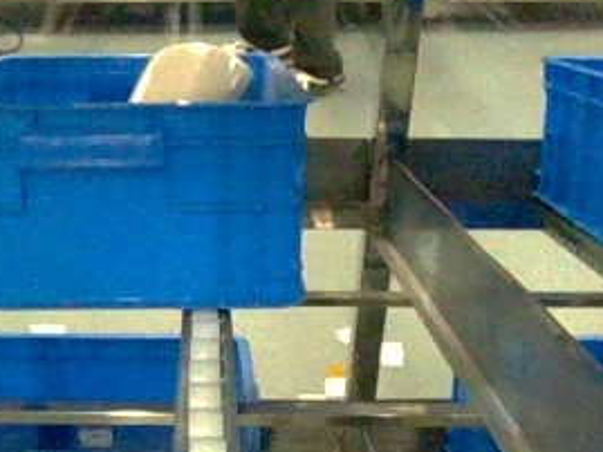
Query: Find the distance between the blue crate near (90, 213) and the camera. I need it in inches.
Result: 26.3 inches
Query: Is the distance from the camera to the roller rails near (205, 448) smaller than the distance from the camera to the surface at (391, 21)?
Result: yes
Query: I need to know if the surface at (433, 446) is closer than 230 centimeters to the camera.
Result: yes
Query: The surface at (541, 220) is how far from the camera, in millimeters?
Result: 1118 millimeters
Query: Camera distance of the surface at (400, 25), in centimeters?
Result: 101.3 centimeters
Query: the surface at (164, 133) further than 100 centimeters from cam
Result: no
